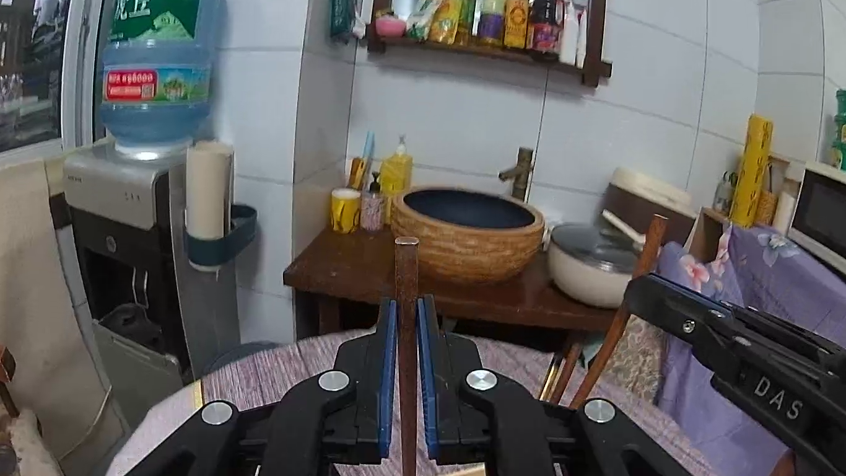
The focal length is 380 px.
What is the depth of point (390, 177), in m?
1.116
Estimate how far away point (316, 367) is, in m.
0.521
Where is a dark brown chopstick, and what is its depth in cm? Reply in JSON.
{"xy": [406, 388], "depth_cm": 12.4}
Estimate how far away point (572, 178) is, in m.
1.122
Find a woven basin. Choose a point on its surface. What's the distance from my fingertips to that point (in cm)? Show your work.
Where the fingertips would meet: at (405, 308), depth ≈ 13.1 cm
Woven basin: at (467, 237), depth ≈ 76.5 cm
Ahead = object depth − fingertip depth = 76.5 − 13.1 = 63.4 cm
Right of the fingertips ≈ 12.4 cm
Down from the fingertips ≈ 2.3 cm
Total distance = √(ahead² + right² + down²) = √(63.4² + 12.4² + 2.3²) = 64.6 cm
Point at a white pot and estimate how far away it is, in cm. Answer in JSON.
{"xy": [591, 271], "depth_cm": 73.1}
